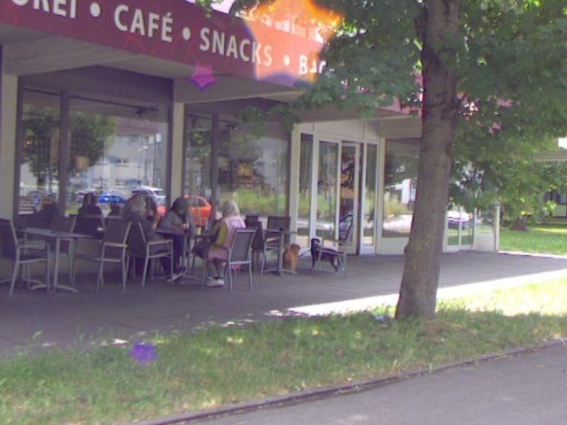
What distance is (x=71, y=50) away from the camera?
11.1m

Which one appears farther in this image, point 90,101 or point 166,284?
point 90,101

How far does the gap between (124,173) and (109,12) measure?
12773 millimetres

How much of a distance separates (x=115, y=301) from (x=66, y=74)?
3.89m

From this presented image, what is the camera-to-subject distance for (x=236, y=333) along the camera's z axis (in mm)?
8007

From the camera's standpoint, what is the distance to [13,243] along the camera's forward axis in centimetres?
1206

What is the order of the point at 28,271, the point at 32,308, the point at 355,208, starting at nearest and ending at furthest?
the point at 32,308, the point at 28,271, the point at 355,208

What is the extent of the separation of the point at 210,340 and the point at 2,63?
20.5 feet

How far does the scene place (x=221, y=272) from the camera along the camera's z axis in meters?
13.1

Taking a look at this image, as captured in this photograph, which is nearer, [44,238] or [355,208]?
[44,238]

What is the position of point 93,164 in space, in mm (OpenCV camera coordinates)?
(-4653, -1128, 21047)

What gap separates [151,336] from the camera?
8.30m

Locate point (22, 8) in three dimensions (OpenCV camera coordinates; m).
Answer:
(-2.65, -2.00, 8.67)

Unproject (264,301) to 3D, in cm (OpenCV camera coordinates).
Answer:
(-27, 112, 1155)

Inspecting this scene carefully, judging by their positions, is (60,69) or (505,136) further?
(60,69)

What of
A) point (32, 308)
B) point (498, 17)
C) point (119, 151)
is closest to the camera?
point (32, 308)

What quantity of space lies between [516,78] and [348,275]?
26.3ft

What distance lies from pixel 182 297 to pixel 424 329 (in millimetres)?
3638

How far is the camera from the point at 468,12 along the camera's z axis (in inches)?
389

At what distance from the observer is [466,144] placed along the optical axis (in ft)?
29.8

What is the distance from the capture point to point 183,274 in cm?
1326

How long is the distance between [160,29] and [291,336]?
13.9 ft

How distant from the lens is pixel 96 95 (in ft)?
52.3
